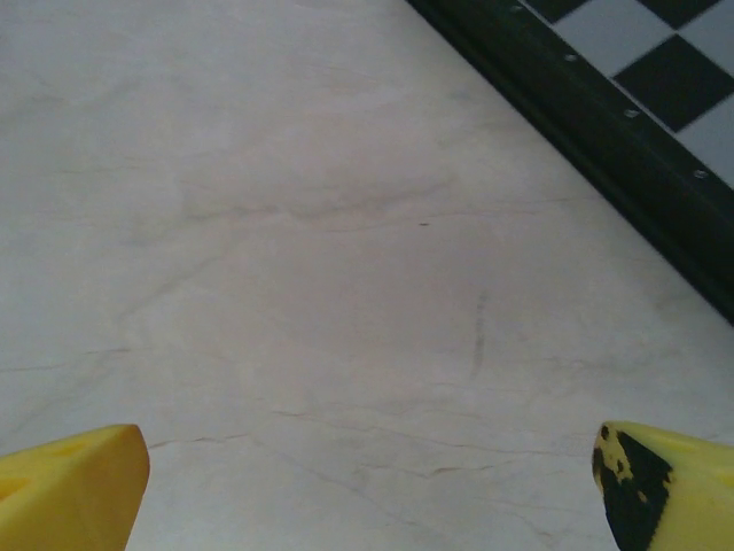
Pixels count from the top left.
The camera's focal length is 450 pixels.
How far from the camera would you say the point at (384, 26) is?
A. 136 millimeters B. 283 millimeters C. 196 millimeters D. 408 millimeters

B. 283 millimeters

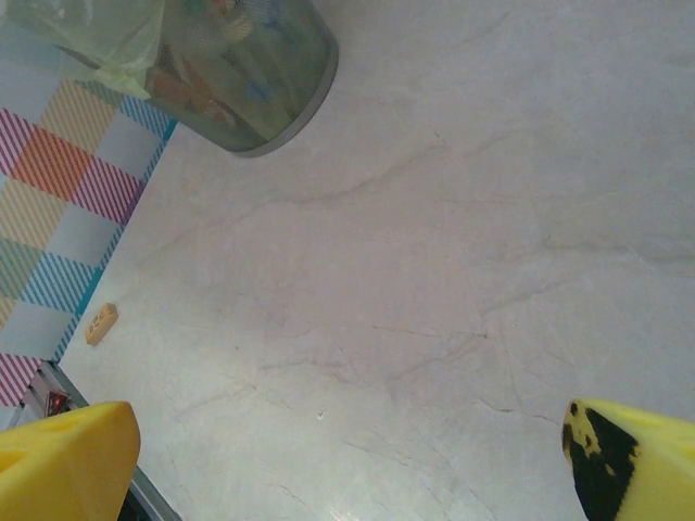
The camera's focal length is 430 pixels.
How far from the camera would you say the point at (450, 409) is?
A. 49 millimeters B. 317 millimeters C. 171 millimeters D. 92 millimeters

B. 317 millimeters

